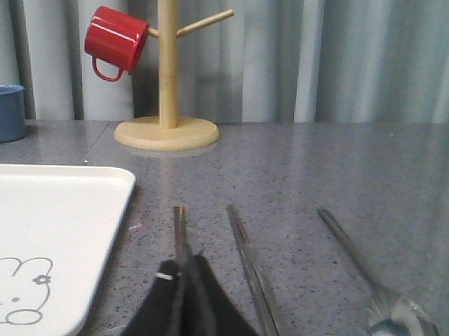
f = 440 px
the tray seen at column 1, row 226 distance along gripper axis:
0.23 m
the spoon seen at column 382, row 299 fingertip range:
0.21 m
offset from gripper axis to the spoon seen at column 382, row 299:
right by 0.12 m and down by 0.10 m
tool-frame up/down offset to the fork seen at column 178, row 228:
down by 0.10 m
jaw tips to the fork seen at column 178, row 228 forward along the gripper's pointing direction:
0.23 m
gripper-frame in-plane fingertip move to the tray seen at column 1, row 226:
left by 0.15 m and down by 0.10 m
